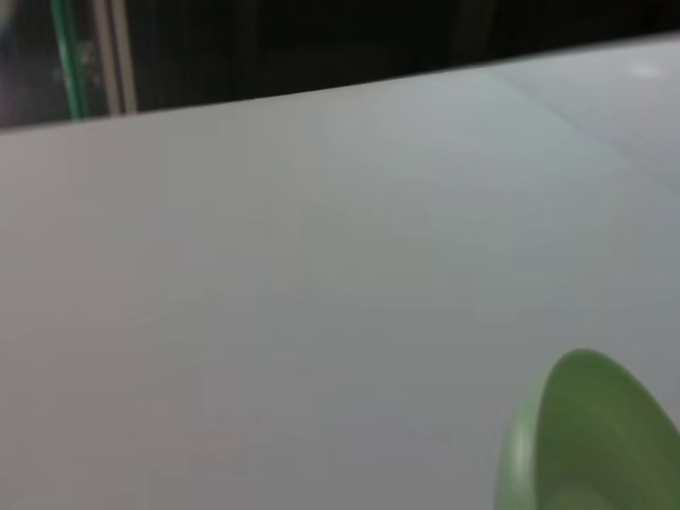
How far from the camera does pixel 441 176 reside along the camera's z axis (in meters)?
0.680

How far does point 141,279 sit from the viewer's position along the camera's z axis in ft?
1.715

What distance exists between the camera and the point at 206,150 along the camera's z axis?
2.251ft

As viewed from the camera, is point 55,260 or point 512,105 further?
point 512,105

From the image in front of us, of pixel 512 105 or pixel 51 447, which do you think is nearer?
pixel 51 447

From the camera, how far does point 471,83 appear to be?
0.868 metres

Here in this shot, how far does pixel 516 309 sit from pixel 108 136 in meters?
0.455

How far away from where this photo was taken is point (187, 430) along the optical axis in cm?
41.9

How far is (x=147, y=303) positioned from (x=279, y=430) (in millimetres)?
156

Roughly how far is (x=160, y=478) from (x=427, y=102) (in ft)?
1.906

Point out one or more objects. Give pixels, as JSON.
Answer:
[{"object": "plate", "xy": [590, 436]}]

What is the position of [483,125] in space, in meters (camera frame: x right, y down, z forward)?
(0.180, -0.158, 0.776)

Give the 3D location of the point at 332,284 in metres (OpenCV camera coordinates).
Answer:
(-0.001, 0.022, 0.537)

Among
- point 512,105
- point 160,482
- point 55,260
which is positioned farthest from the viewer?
point 512,105

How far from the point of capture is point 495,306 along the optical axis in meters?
0.533

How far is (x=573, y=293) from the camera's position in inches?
21.72

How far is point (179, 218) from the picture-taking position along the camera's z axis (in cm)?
59.0

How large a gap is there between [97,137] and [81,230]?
0.539ft
